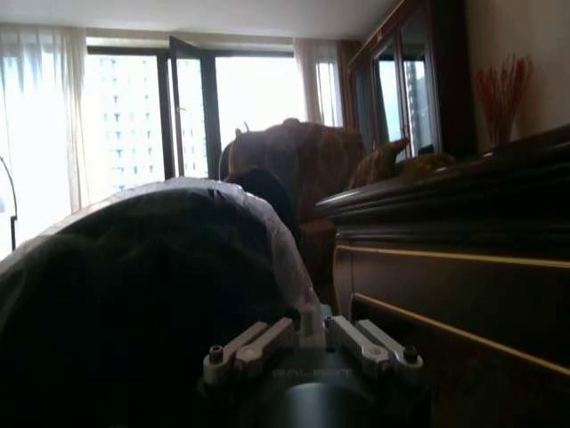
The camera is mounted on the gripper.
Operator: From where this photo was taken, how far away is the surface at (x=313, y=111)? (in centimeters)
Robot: The surface at (x=313, y=111) is at a depth of 394.6 cm.
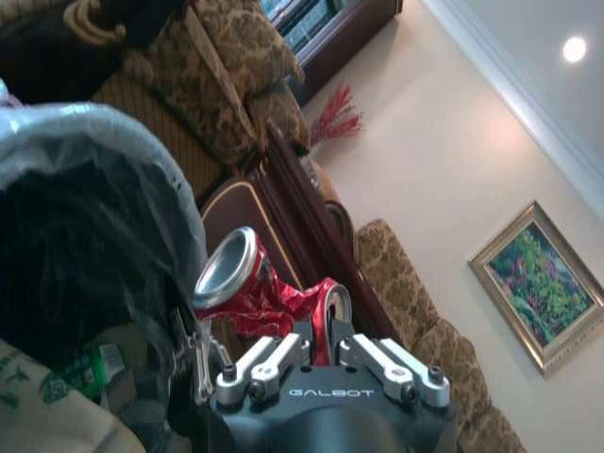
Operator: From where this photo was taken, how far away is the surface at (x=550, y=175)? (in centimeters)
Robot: The surface at (x=550, y=175) is at a depth of 243.7 cm.
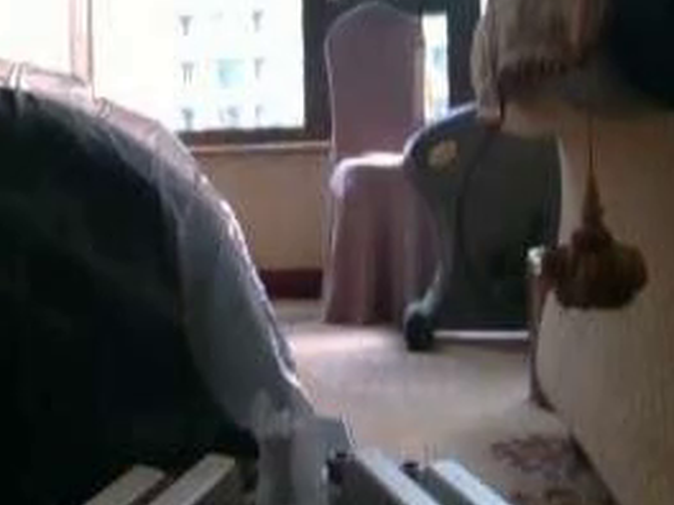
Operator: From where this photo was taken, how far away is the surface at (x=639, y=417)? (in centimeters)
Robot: The surface at (x=639, y=417) is at a depth of 103.6 cm.
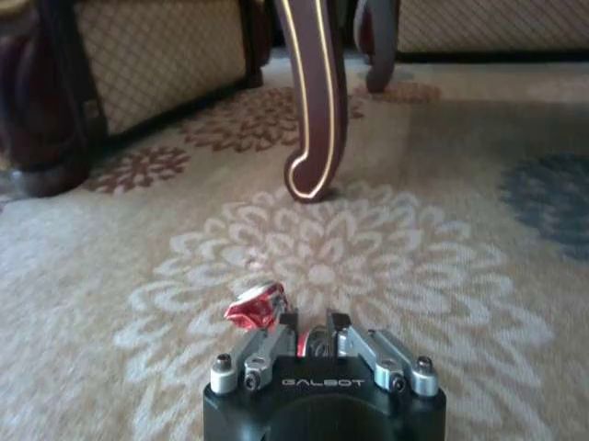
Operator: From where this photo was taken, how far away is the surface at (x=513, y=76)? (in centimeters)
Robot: The surface at (x=513, y=76) is at a depth of 111.9 cm.
